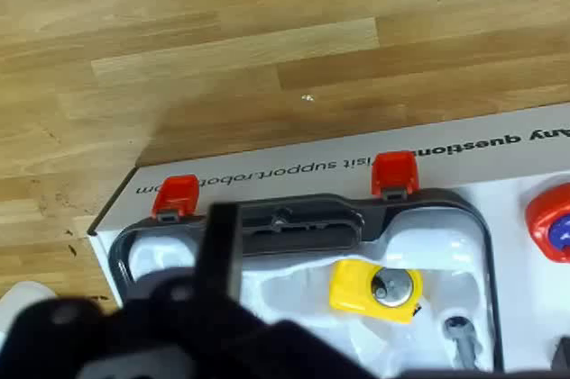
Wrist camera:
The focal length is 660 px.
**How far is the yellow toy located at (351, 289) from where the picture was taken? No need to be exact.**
Estimated at 48 cm.

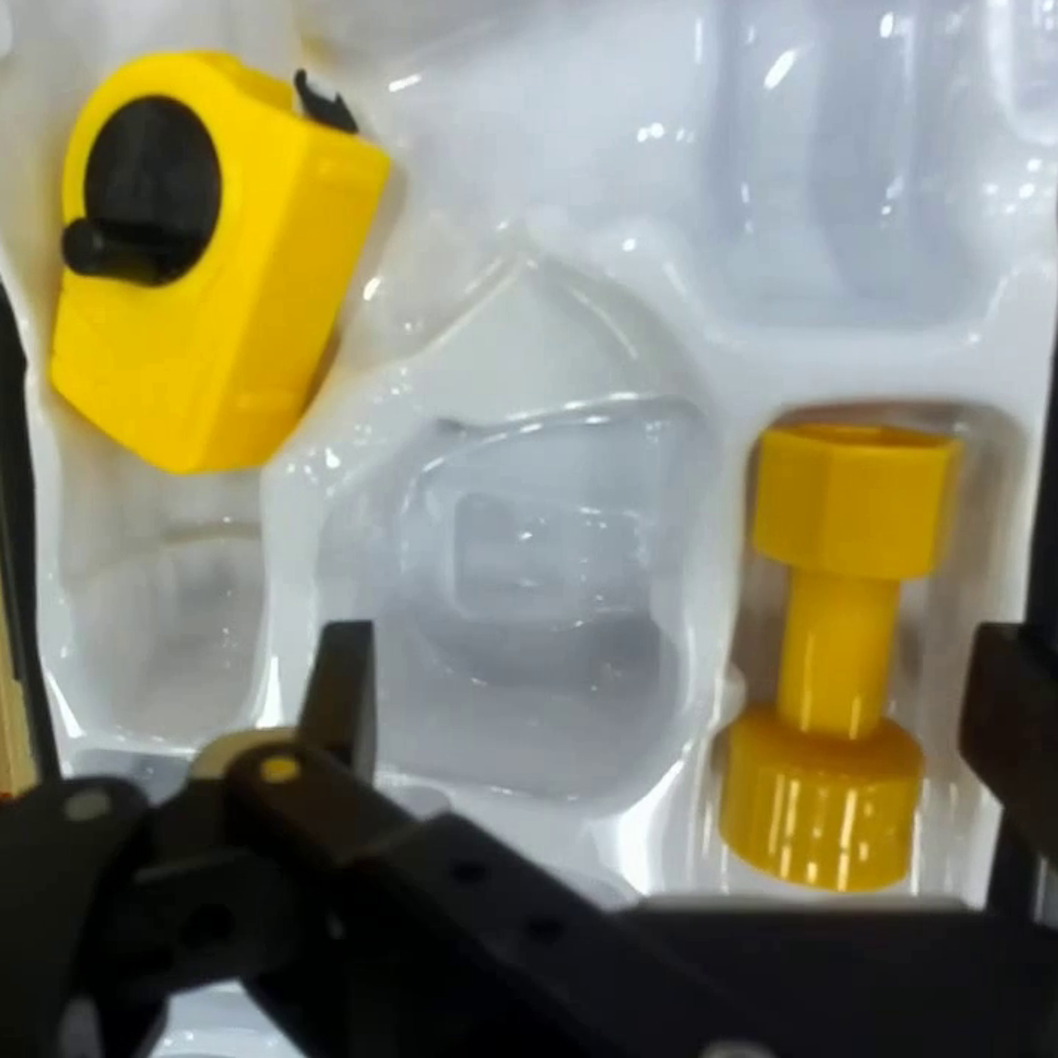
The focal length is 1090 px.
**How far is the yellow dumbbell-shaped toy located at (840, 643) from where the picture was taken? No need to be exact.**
Estimated at 15 cm.

